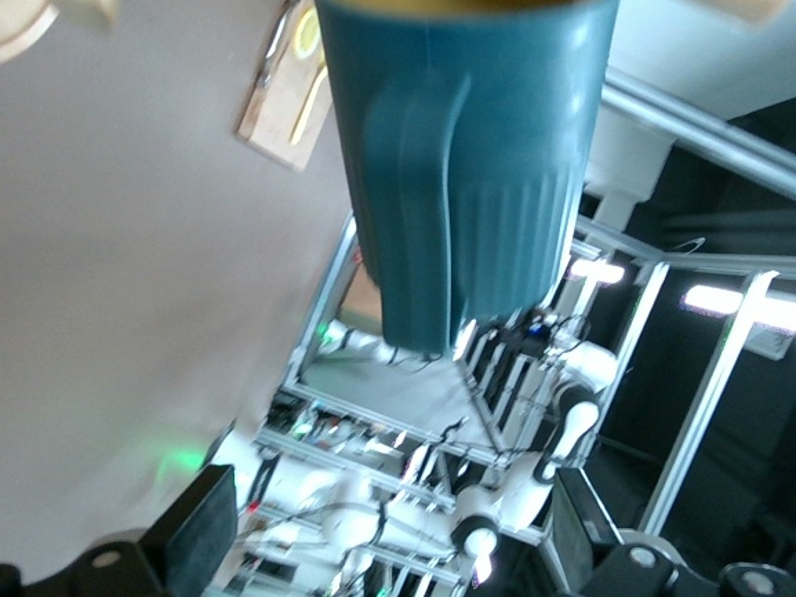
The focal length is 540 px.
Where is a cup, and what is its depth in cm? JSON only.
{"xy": [465, 59], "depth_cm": 14.4}
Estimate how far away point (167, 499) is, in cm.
100.7
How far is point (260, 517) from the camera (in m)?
1.33
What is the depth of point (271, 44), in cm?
61.1
